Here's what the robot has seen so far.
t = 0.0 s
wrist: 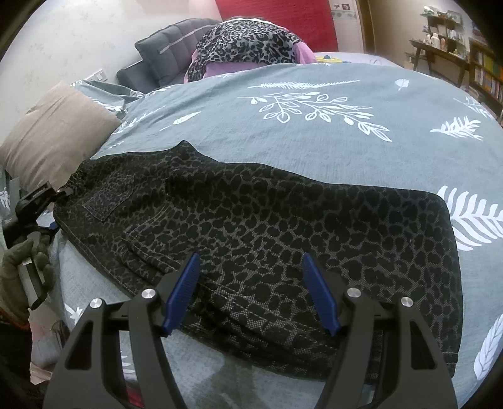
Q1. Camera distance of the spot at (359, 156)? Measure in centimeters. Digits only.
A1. 21.7

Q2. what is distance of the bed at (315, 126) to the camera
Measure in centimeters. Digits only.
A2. 28.5

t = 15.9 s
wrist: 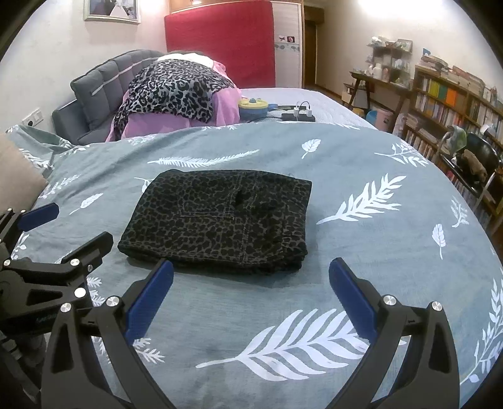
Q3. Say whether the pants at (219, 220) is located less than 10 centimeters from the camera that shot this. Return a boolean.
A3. false

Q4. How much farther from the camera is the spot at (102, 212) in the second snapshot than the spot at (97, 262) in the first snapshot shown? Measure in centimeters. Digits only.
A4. 19.3

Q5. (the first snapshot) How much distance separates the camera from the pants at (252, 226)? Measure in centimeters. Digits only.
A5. 16.0

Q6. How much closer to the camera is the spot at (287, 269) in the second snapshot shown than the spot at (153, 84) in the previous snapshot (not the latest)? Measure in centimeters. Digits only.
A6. 78.4

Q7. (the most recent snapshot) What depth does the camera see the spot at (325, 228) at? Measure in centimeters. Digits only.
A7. 31.3

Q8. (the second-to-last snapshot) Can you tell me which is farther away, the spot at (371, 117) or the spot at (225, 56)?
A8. spot at (225, 56)

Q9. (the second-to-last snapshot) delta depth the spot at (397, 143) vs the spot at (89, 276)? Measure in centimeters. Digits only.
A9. 4.6

